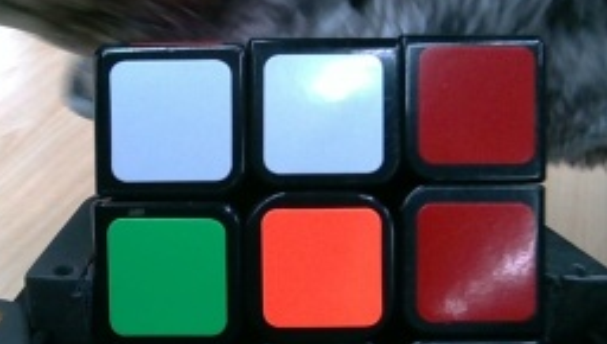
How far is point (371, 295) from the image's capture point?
65 mm

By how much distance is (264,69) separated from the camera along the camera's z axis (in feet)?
0.219

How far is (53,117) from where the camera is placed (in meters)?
0.301

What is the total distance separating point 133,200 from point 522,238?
50mm

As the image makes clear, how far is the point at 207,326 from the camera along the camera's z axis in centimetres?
6.6

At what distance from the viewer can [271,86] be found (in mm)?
67

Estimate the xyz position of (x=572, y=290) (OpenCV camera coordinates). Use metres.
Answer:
(0.035, 0.016, 0.071)

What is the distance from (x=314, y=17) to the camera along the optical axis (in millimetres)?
123

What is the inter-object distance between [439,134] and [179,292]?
40mm

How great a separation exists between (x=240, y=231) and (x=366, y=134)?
2.0 cm

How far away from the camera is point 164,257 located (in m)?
0.065

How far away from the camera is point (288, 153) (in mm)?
67

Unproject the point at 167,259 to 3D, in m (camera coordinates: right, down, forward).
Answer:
(-0.018, 0.011, 0.065)

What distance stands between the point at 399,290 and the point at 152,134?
37 millimetres

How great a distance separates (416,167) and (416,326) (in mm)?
20

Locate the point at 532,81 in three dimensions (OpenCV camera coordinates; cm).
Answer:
(2.8, -1.1, 6.9)

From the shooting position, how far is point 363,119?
0.224 feet
